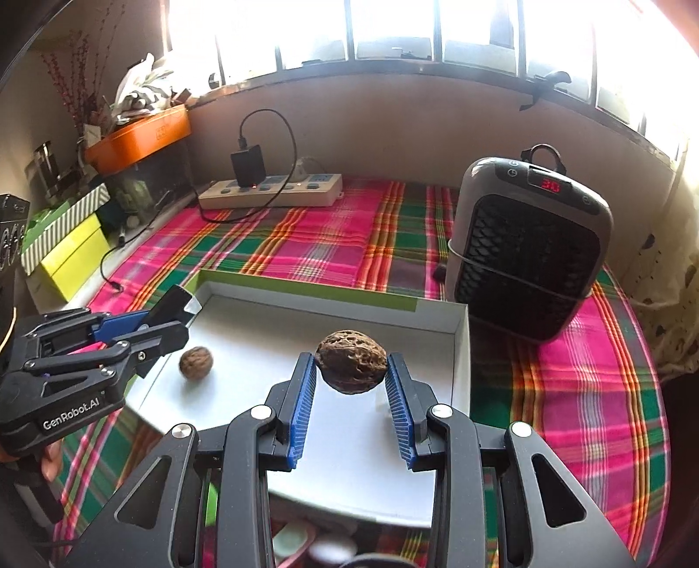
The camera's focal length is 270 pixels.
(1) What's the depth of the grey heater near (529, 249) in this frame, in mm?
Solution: 143 mm.
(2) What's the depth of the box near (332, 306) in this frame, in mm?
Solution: 216 mm.
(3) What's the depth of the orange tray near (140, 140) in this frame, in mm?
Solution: 322 mm.
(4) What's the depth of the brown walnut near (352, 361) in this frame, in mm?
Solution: 105 mm.
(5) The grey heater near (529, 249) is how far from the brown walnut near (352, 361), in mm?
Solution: 133 mm.
